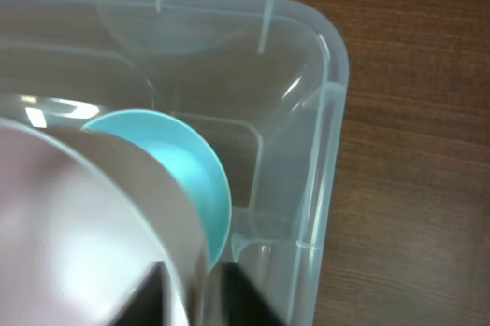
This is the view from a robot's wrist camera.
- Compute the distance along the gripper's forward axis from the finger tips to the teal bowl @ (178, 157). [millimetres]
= 93
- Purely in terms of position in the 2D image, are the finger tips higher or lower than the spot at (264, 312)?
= Higher
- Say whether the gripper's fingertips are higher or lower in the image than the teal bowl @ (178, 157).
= Lower
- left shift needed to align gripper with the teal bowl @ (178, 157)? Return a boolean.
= True
